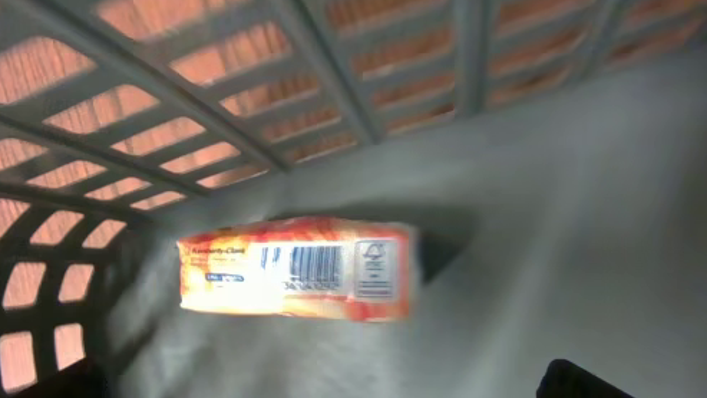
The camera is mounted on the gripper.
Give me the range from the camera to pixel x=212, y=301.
Approximately 14.0 cm.
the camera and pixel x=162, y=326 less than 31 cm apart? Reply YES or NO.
YES
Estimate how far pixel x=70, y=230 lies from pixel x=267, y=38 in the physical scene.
roughly 12.2 cm
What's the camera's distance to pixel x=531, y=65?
Maybe 14.8 cm.
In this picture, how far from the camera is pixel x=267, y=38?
The depth is 10.0 cm.
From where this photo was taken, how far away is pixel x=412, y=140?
Pixel x=412, y=140 sits about 18.3 cm away.
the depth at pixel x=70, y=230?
It's 16.9 cm away.
